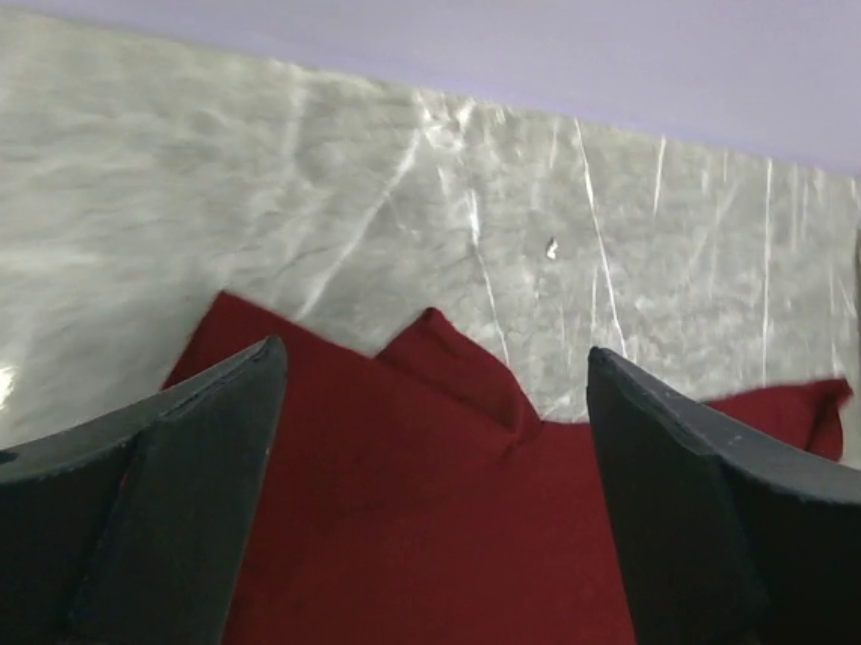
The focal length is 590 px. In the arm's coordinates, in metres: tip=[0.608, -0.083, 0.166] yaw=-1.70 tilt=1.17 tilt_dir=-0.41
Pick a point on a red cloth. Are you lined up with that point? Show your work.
Red cloth: at (427, 516)
Spot straight below the gripper: (271, 378)
Offset right in the image ≈ 0.084 m
Offset up in the image ≈ -0.067 m
Image right, in the arm's axes = (cos(yaw), sin(yaw)) = (cos(-1.70), sin(-1.70)) = (-0.129, -0.992)
Image up, in the arm's axes = (-sin(yaw), cos(yaw)) = (0.992, -0.129)
Move = offset right × image right + offset up × image up = 0.084 × (-0.129, -0.992) + (-0.067) × (0.992, -0.129) = (-0.077, -0.075) m
Target = tip + move = (0.608, -0.083) + (-0.077, -0.075) = (0.531, -0.158) m
Length of the move = √((-0.077)² + (-0.075)²) = 0.107 m
Lined up (within 0.02 m)? 0.107 ≥ 0.02, so no
